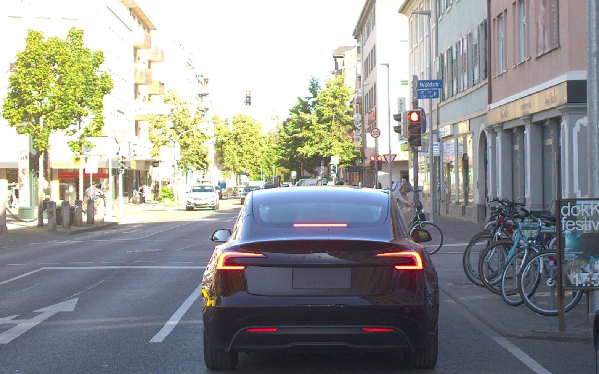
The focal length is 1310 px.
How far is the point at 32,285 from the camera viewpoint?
773 inches

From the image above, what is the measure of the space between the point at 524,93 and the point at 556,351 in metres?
28.5

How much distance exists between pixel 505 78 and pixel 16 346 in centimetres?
3267

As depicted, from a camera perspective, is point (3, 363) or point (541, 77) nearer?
point (3, 363)

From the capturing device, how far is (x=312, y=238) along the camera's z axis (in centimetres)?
959

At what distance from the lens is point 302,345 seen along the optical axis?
948 cm

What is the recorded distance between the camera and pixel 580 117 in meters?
31.2

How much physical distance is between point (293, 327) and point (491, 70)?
3752 centimetres

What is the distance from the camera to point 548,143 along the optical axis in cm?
3620

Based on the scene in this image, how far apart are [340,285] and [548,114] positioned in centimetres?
2671

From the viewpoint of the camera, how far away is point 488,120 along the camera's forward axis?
47.1m

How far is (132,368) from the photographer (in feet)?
34.7

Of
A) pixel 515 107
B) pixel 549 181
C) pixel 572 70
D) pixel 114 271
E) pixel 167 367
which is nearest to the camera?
pixel 167 367

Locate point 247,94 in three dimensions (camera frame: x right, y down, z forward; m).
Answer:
(-2.71, -4.81, 68.53)

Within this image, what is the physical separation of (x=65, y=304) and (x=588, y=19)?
60.4 feet

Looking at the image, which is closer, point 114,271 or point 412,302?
point 412,302

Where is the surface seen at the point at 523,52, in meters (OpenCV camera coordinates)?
(6.72, -4.02, 39.12)

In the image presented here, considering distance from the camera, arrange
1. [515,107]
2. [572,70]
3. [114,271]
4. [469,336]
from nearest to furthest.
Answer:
1. [469,336]
2. [114,271]
3. [572,70]
4. [515,107]

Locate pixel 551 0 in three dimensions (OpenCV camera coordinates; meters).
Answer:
(6.69, -4.92, 34.59)

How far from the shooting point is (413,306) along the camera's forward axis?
375 inches

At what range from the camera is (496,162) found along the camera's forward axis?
46.9 meters

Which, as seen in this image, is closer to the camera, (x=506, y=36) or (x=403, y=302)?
(x=403, y=302)

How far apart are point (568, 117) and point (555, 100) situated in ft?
2.06
